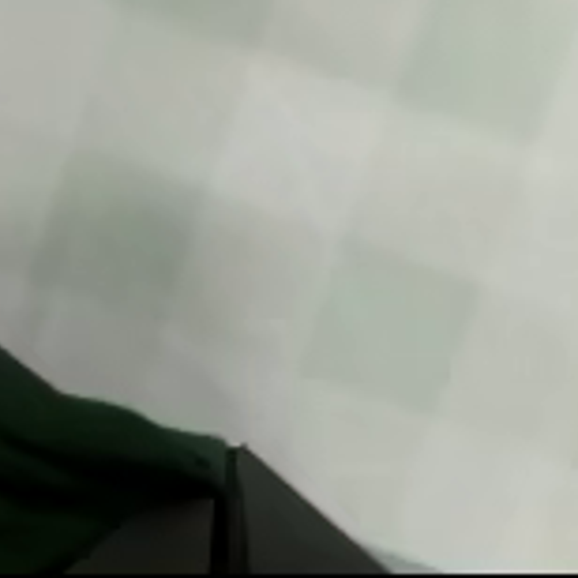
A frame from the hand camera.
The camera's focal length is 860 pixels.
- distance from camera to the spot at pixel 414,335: 239 mm
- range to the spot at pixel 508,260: 240 mm
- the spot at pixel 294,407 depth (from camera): 239 mm
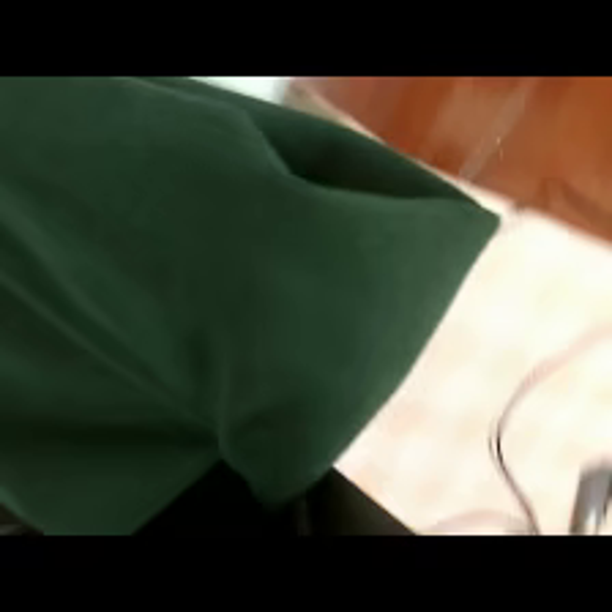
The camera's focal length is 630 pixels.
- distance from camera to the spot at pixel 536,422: 569 mm
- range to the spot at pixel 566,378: 557 mm
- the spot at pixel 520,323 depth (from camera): 514 mm
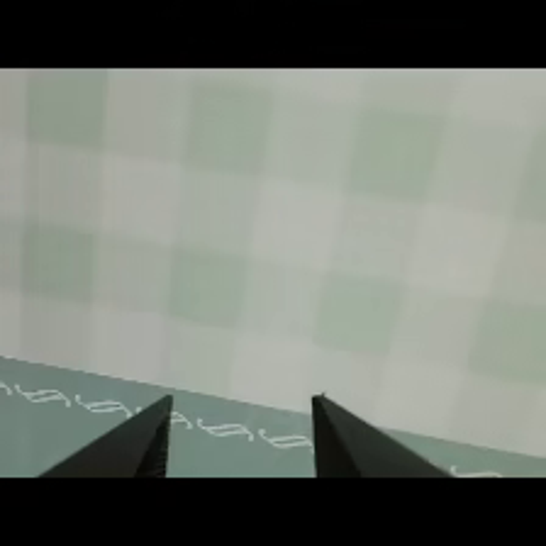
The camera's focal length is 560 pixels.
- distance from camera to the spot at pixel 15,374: 324 mm
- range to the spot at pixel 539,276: 281 mm
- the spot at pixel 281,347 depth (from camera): 304 mm
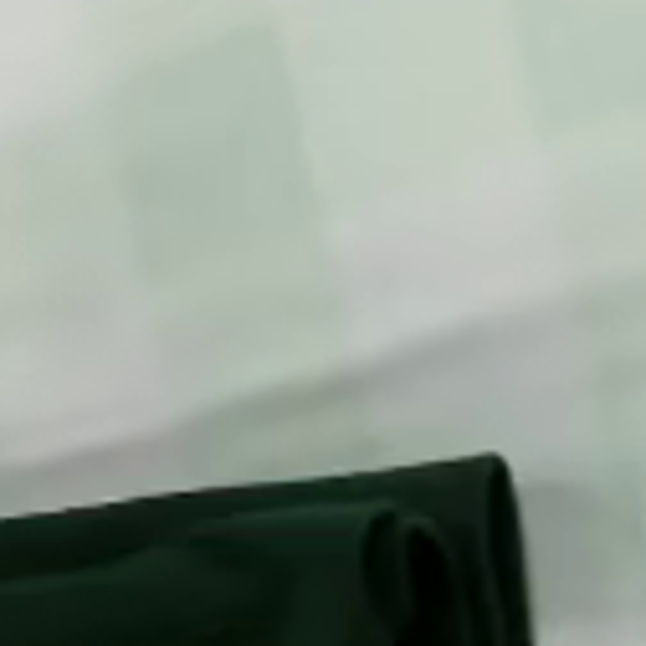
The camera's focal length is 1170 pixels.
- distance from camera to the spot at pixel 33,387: 241 mm
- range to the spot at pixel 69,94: 238 mm
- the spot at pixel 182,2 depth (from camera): 229 mm
